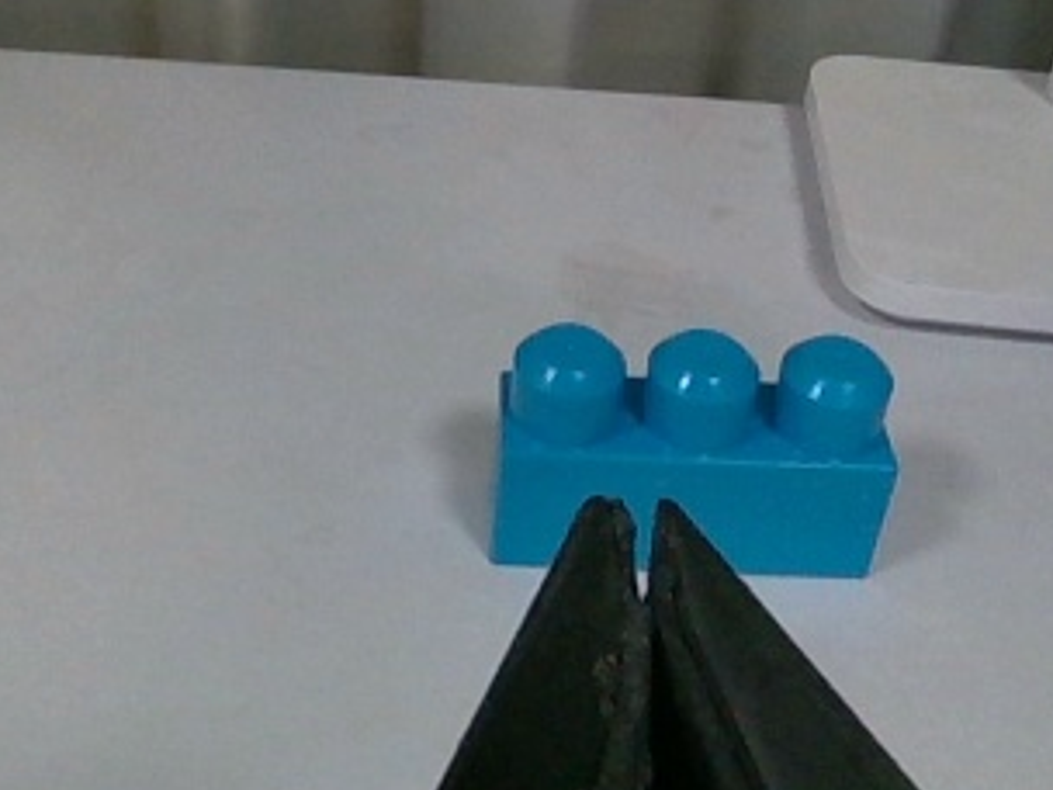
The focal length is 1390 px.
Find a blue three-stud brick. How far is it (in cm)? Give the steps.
Position in the image: (694, 452)
Edges: (500, 443), (895, 459)
Apparent size = √((895 − 500)² + (459 − 443)²) = 395 px
True size ≈ 9.7 cm
Depth = focal length × true size / apparent size = 1390 × 9.7 / 395 = 34.1 cm
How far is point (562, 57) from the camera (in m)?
0.631
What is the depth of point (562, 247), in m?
0.488
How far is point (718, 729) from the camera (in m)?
0.075
